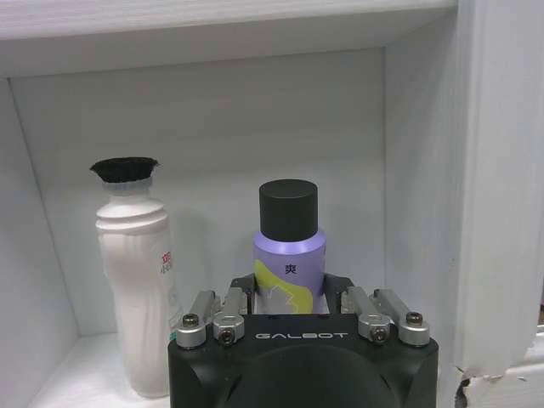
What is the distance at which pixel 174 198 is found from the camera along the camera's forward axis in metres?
0.250

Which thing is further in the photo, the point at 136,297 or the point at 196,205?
the point at 196,205

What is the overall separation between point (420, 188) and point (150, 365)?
0.198 m

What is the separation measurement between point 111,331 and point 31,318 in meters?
0.067

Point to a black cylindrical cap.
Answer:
(289, 211)

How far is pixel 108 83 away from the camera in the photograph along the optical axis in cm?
22.7

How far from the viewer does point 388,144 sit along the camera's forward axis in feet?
0.804

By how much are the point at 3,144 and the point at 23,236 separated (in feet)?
0.200

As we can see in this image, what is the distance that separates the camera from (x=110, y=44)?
0.156m

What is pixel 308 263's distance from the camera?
19.3 centimetres

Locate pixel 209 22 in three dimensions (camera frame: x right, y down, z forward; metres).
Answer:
(-0.027, -0.079, 0.142)

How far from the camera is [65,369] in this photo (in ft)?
0.794

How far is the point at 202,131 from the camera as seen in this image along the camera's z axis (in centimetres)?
23.9

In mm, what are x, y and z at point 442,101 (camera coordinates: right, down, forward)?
(87, -55, 172)

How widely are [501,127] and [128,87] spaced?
22.2 centimetres

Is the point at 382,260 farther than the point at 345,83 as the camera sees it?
Yes

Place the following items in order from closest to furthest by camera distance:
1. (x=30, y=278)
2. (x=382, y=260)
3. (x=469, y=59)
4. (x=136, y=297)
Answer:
(x=469, y=59) < (x=136, y=297) < (x=30, y=278) < (x=382, y=260)

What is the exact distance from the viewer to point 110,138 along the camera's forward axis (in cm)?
23.8
